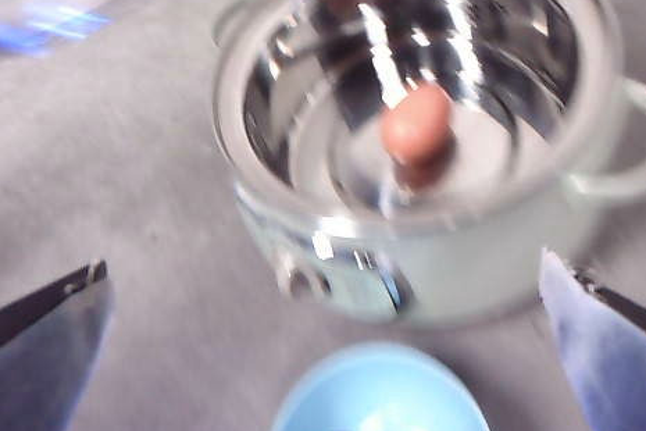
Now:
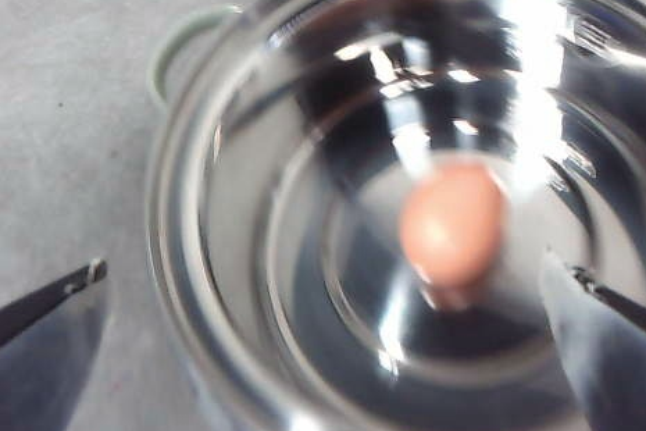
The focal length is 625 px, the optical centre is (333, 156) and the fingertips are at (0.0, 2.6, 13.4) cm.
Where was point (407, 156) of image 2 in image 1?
[389, 93]
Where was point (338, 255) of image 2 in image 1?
[343, 163]
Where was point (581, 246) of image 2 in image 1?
[508, 145]
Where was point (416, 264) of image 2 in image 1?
[393, 152]
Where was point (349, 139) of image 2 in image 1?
[350, 86]
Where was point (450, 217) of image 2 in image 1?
[414, 117]
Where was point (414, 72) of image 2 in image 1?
[392, 37]
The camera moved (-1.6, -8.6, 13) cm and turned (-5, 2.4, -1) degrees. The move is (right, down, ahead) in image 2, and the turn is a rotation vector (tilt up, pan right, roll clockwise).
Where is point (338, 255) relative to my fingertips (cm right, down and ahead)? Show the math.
In image 1: (343, 163)
Lens distortion: small
Without the rotation = (343, 163) rotated by (5, -2.4, 1) degrees = (317, 108)
Shift in y = 108 - 255 = -147 px
Pixels from centre = 108 - 156 = -48 px
Depth = (focal length * move down - pixels from centre * move ahead) / shift = (625 * (-8.6) - (-48) * 13) / (-147) = (-5375 - (-624)) / (-147) = -4751 / (-147) = 32.3 cm
Right of the camera = (x - centre x) * depth / focal length = (338 - 333) * 32.3 / 625 = 0.3 cm
Down from the camera = (y - centre y) * depth / focal length = (255 - 156) * 32.3 / 625 = 5.1 cm
From the fingertips = (right, down, depth) - fingertips = (0.3, 5.1, 32.3) - (0.0, 2.6, 13.4) = (0.3, 2.5, 18.9) cm
Is that point where the fingertips would close? no
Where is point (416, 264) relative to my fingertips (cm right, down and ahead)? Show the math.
In image 1: (393, 152)
Lens distortion: small
Without the rotation = (393, 152) rotated by (5, -2.4, 1) degrees = (367, 98)
Shift in y = 98 - 264 = -166 px
Pixels from centre = 98 - 156 = -58 px
Depth = (focal length * move down - pixels from centre * move ahead) / shift = (625 * (-8.6) - (-58) * 13) / (-166) = (-5375 - (-754)) / (-166) = -4621 / (-166) = 27.8 cm
Right of the camera = (x - centre x) * depth / focal length = (416 - 333) * 27.8 / 625 = 3.7 cm
Down from the camera = (y - centre y) * depth / focal length = (264 - 156) * 27.8 / 625 = 4.8 cm
From the fingertips = (right, down, depth) - fingertips = (3.7, 4.8, 27.8) - (0.0, 2.6, 13.4) = (3.7, 2.2, 14.4) cm
Is that point where the fingertips would close? no
